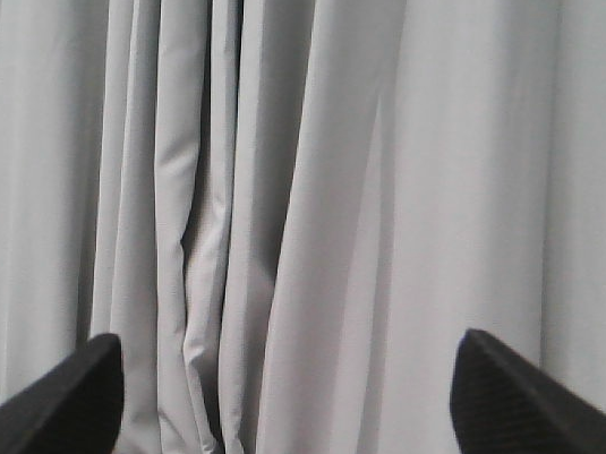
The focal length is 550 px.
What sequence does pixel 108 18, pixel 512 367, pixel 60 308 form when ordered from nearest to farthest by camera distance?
pixel 512 367 → pixel 108 18 → pixel 60 308

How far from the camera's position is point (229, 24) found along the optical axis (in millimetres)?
591

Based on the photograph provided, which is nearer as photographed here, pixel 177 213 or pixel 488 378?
pixel 488 378

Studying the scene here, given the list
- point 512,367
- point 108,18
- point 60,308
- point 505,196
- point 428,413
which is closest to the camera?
point 512,367

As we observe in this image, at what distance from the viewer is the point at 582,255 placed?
54.8 centimetres

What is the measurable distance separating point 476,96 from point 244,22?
25.6 cm

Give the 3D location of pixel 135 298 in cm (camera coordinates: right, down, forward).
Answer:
(-19.1, 8.1, 63.3)

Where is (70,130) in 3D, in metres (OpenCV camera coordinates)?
(-0.280, -0.116, 0.668)

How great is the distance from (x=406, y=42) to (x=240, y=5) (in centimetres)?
18.3

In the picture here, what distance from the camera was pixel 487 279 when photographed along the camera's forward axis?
1.780 ft

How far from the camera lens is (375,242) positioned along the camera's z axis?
0.611 meters

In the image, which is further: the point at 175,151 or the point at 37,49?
the point at 37,49

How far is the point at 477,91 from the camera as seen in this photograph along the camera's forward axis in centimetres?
54.1

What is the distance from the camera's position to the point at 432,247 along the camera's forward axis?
0.588 metres

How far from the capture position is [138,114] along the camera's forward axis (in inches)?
24.15

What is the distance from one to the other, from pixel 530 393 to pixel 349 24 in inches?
21.39

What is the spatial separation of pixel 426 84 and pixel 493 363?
0.526 m

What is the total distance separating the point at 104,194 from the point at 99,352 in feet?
1.874

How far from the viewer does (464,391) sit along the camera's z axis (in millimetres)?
110

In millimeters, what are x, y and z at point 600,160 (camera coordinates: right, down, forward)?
(286, -64, 540)

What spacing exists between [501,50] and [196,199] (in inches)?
13.84

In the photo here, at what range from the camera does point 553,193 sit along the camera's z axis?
0.564 meters

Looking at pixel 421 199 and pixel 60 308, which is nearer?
pixel 421 199
